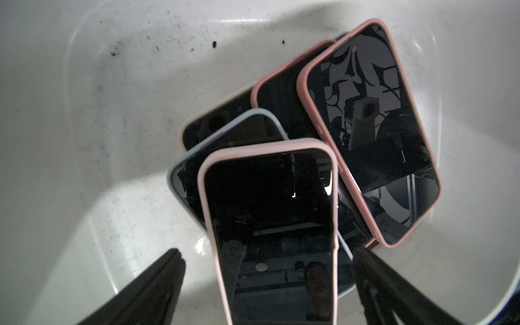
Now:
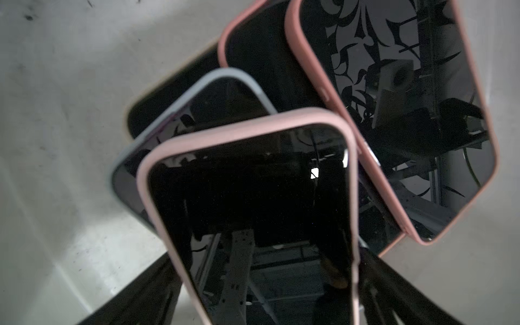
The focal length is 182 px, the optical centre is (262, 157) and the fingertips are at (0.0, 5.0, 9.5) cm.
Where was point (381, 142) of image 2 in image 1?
[355, 162]
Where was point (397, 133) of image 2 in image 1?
[367, 155]
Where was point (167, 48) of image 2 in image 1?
[206, 83]
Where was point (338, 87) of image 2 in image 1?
[329, 117]
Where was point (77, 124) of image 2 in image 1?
[131, 132]
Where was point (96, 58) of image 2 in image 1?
[155, 85]
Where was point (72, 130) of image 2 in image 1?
[127, 136]
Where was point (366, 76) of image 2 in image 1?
[344, 107]
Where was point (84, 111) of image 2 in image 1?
[138, 122]
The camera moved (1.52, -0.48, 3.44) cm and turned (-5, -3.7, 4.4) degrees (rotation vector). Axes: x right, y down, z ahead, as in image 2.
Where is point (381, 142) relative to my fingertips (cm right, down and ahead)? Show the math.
Same point in image 1: (355, 162)
Lens distortion: small
With the camera's turn undone = (355, 162) rotated by (5, 3.7, -4.4) degrees = (370, 138)
Shift in x = 370 - 381 = -11 px
Pixels from centre = 370 - 262 = 108 px
Depth = (focal length * move right - pixels from centre * move ahead) / shift = (182 * 1.52 - 108 * 3.44) / (-11) = (276.64 - 371.52) / (-11) = -94.88 / (-11) = 8.6 cm
Right of the camera = (x - centre x) * depth / focal length = (381 - 262) * 8.6 / 182 = 5.6 cm
Down from the camera = (y - centre y) * depth / focal length = (142 - 157) * 8.6 / 182 = -0.7 cm
Offset = (right, down, depth) - fingertips = (5.6, -0.7, 8.6) - (0.0, 5.0, 9.5) = (5.6, -5.7, -0.9) cm
Is that point where the fingertips would close? no
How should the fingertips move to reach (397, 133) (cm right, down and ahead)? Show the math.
Same point in image 1: (367, 155)
Lens distortion: small
With the camera's turn undone = (367, 155) rotated by (5, 3.7, -4.4) degrees = (383, 130)
Shift in x = 383 - 397 = -14 px
Pixels from centre = 383 - 262 = 121 px
Depth = (focal length * move right - pixels from centre * move ahead) / shift = (182 * 1.52 - 121 * 3.44) / (-14) = (276.64 - 416.24) / (-14) = -139.6 / (-14) = 10.0 cm
Right of the camera = (x - centre x) * depth / focal length = (397 - 262) * 10.0 / 182 = 7.4 cm
Down from the camera = (y - centre y) * depth / focal length = (133 - 157) * 10.0 / 182 = -1.3 cm
Offset = (right, down, depth) - fingertips = (7.4, -1.3, 10.0) - (0.0, 5.0, 9.5) = (7.4, -6.3, 0.5) cm
Is that point where the fingertips would close? no
